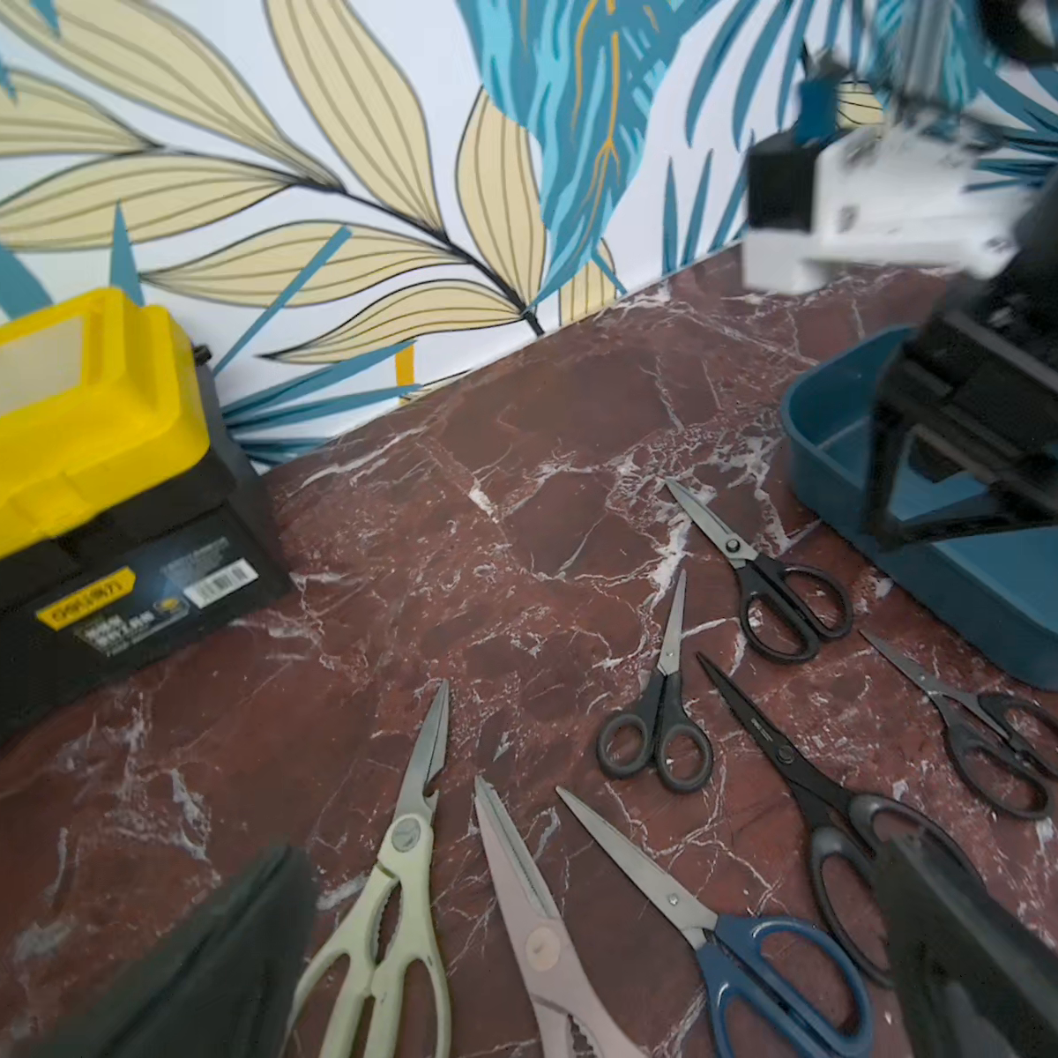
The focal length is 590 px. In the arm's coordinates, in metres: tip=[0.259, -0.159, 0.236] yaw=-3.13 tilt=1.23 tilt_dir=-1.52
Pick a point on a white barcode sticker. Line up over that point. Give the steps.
White barcode sticker: at (220, 584)
Where the gripper would land: (652, 1025)
Gap right in the image ≈ -0.279 m
Gap up in the image ≈ 0.224 m
Image right, in the arm's axes = (cos(yaw), sin(yaw)) = (cos(-3.13), sin(-3.13)) = (-1.000, -0.012)
Image up, in the arm's axes = (-sin(yaw), cos(yaw)) = (0.012, -1.000)
Move = gap right × image right + gap up × image up = -0.279 × (-1.000, -0.012) + 0.224 × (0.012, -1.000) = (0.282, -0.221) m
Goal = tip + move = (0.259, -0.159) + (0.282, -0.221) = (0.541, -0.380) m
Length of the move = √(0.282² + (-0.221)²) = 0.358 m
Lined up to begin with (within 0.02 m)? 0.358 ≥ 0.02, so no
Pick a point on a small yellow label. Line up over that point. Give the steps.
Small yellow label: at (88, 606)
Where the gripper would land: (652, 1025)
Gap right in the image ≈ -0.335 m
Gap up in the image ≈ 0.190 m
Image right, in the arm's axes = (cos(yaw), sin(yaw)) = (cos(-3.13), sin(-3.13)) = (-1.000, -0.012)
Image up, in the arm's axes = (-sin(yaw), cos(yaw)) = (0.012, -1.000)
Move = gap right × image right + gap up × image up = -0.335 × (-1.000, -0.012) + 0.190 × (0.012, -1.000) = (0.337, -0.186) m
Goal = tip + move = (0.259, -0.159) + (0.337, -0.186) = (0.596, -0.345) m
Length of the move = √(0.337² + (-0.186)²) = 0.385 m
Lined up to begin with (within 0.02 m)? 0.385 ≥ 0.02, so no
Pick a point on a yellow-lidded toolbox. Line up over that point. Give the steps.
Yellow-lidded toolbox: at (22, 513)
Where the gripper would land: (652, 1025)
Gap right in the image ≈ -0.312 m
Gap up in the image ≈ 0.190 m
Image right, in the arm's axes = (cos(yaw), sin(yaw)) = (cos(-3.13), sin(-3.13)) = (-1.000, -0.012)
Image up, in the arm's axes = (-sin(yaw), cos(yaw)) = (0.012, -1.000)
Move = gap right × image right + gap up × image up = -0.312 × (-1.000, -0.012) + 0.190 × (0.012, -1.000) = (0.314, -0.186) m
Goal = tip + move = (0.259, -0.159) + (0.314, -0.186) = (0.573, -0.345) m
Length of the move = √(0.314² + (-0.186)²) = 0.365 m
Lined up to begin with (within 0.02 m)? 0.365 ≥ 0.02, so no
